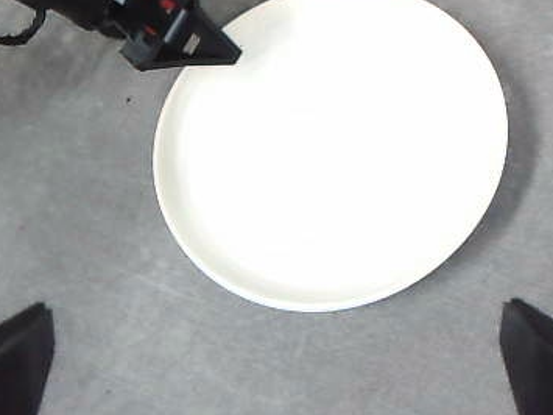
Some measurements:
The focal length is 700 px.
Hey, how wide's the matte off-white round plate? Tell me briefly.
Best guess: 209 mm.
